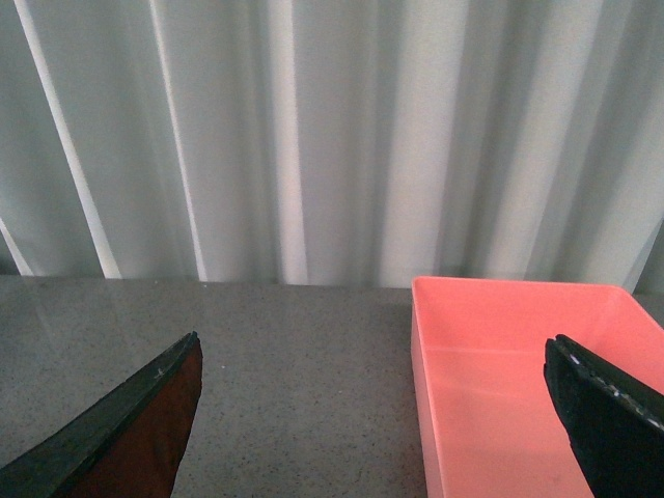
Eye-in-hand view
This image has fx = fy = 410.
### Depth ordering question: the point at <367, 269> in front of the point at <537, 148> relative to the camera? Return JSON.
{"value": false}

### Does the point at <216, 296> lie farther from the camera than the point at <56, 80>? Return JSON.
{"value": true}

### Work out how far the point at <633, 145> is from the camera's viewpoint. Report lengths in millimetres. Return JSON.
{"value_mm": 547}

